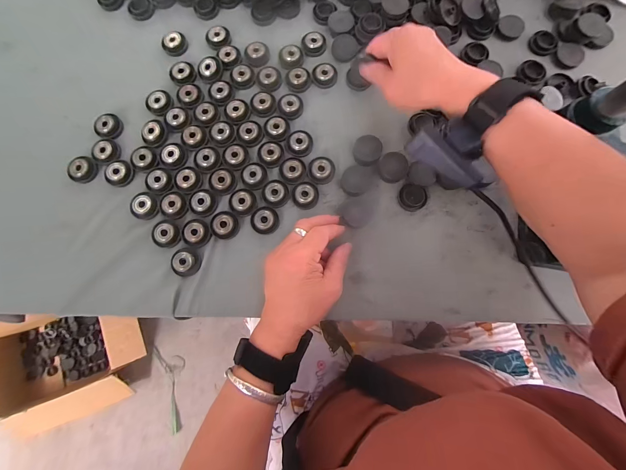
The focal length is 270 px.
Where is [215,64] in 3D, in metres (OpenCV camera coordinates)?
(-0.123, -0.214, 0.341)

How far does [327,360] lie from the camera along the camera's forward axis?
37.4 centimetres

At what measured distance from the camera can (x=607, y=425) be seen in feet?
0.523

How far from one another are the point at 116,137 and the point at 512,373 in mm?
576

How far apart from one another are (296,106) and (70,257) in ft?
2.790

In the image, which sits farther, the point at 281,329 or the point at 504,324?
the point at 504,324

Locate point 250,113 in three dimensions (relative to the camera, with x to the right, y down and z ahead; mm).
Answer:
(-77, -150, 334)

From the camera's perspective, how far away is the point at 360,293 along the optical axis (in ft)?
0.983

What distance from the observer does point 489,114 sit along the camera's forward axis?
0.718 feet

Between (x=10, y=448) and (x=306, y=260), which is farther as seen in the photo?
(x=10, y=448)

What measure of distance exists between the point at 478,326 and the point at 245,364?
29.9cm

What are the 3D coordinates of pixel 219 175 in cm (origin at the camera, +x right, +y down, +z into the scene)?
(-10.9, -7.0, 31.5)

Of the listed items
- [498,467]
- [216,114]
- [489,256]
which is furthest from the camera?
[216,114]

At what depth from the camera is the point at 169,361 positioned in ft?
3.057

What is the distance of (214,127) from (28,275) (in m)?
0.677

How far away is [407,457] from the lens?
0.186 metres

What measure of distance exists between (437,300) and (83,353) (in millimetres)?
1189

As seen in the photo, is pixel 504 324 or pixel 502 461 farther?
pixel 504 324

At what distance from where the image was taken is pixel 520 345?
359 millimetres

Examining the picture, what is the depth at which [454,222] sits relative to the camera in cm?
31.2

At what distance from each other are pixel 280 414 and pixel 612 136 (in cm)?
50.7

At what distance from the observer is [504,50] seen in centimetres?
34.7

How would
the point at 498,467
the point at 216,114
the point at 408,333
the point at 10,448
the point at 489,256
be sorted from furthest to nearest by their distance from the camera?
the point at 10,448 → the point at 408,333 → the point at 216,114 → the point at 489,256 → the point at 498,467
